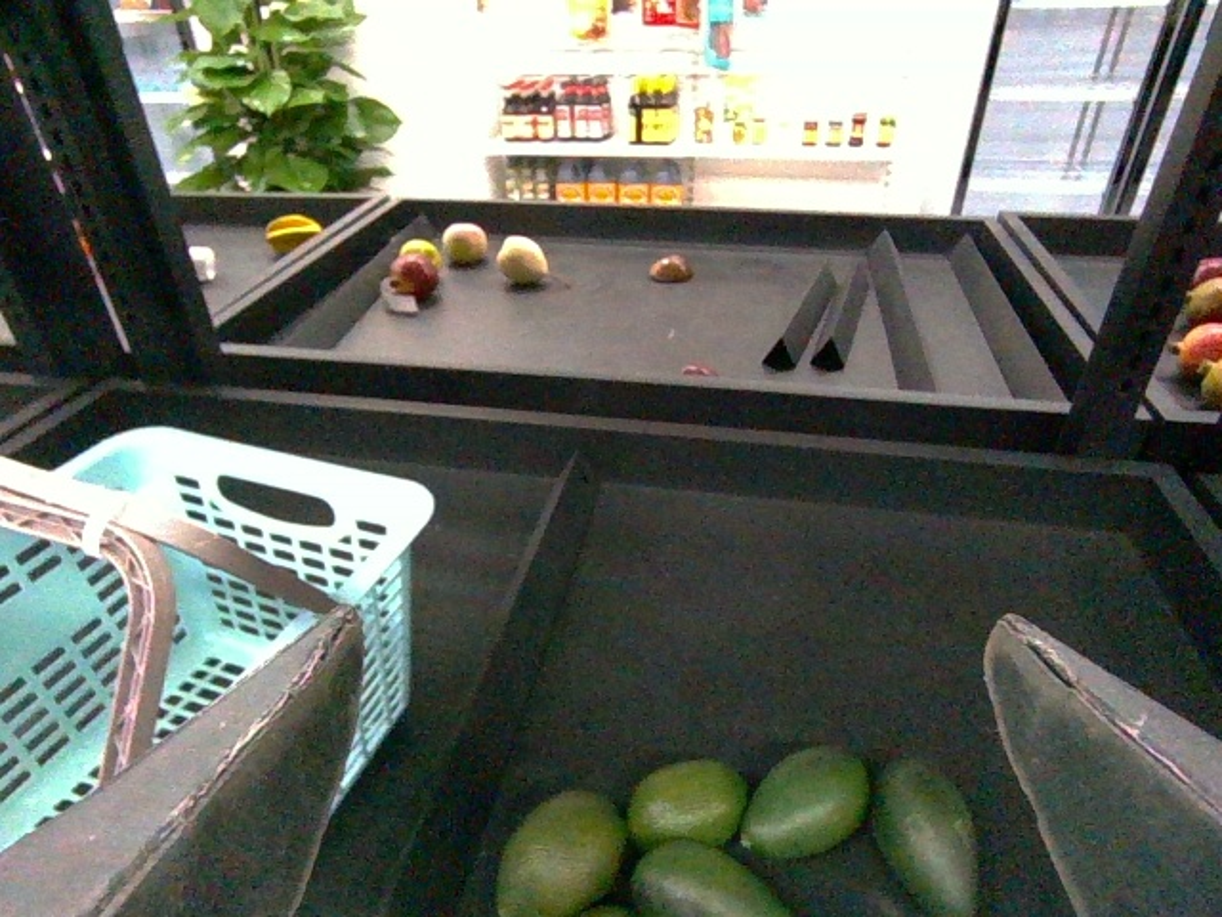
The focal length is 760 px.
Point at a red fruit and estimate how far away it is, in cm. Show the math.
Position in the image: (413, 272)
Opposite edges: (391, 265), (437, 286)
Apparent span = sqrt((437 - 391)^2 + (286 - 265)^2) = 51 px
Actual span: about 8.0 cm
Depth = focal length * actual span / apparent span = 760 * 8.0 / 51 = 119.2 cm
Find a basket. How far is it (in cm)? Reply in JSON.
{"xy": [65, 602], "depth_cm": 53.7}
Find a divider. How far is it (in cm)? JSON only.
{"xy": [1028, 377], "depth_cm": 97.6}
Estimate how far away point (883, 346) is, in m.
1.12
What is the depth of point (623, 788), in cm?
52.3
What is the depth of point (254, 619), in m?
0.63
